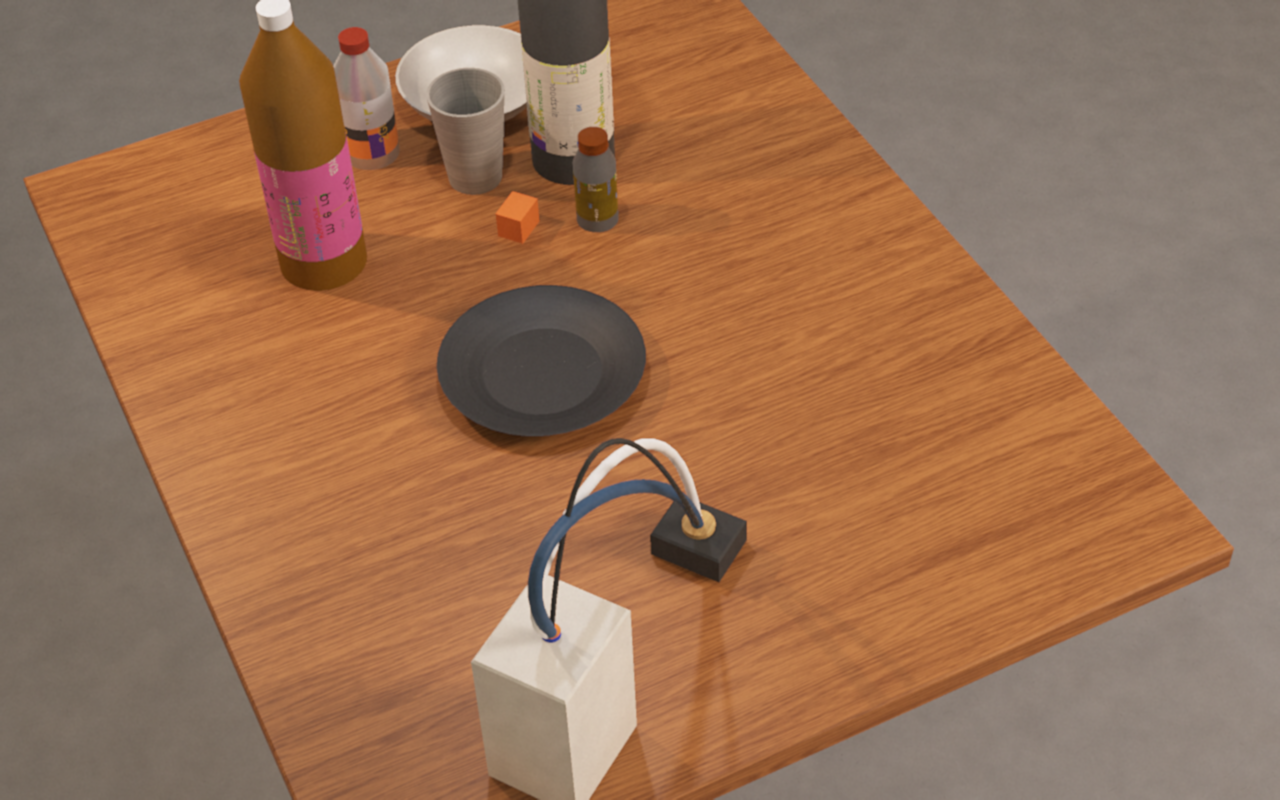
Question: The spot at pixel (728,67) from the cup at (469,127), distance, in feet?
Answer: The distance separating the spot at pixel (728,67) and the cup at (469,127) is roughly 1.2 feet.

Question: Say how far the spot at pixel (597,705) is from the bottle at (365,102). Measure in feet.
Answer: The actual distance between the spot at pixel (597,705) and the bottle at (365,102) is close to 2.6 feet.

Question: From the camera, how far is the bottle at (365,102), in feet?
Answer: The bottle at (365,102) has a depth from the camera of 6.7 feet.

Question: Which one's further back, the spot at pixel (597,705) or the block at (517,217)?
Answer: Of the two, the spot at pixel (597,705) and the block at (517,217), the farther is the block at (517,217).

Question: How far away from the viewer does the cup at (469,127) sit, in feet?
Answer: Looking through the camera, the cup at (469,127) is about 6.6 feet away.

Question: Estimate the distance between the camera and the spot at pixel (483,160). Measure in feet.
Answer: The camera is separated from the spot at pixel (483,160) by 6.7 feet.

Question: At what distance from the camera does the spot at pixel (728,67) appear, in feet?
Answer: Relative to the camera, the spot at pixel (728,67) sits at a depth of 7.3 feet.

